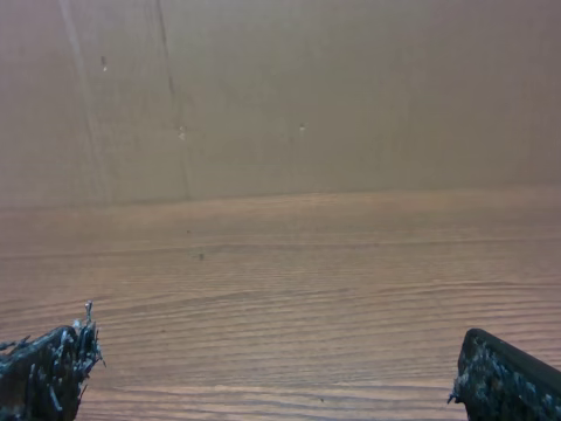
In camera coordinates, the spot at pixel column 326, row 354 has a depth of 33 cm.
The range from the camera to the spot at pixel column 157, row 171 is 63 cm.
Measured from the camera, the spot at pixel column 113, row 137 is 61 cm away.
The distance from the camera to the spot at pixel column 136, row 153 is 62 cm.
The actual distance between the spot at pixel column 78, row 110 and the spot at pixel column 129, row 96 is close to 9 cm.
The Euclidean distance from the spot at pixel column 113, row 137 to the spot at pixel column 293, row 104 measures 29 cm.
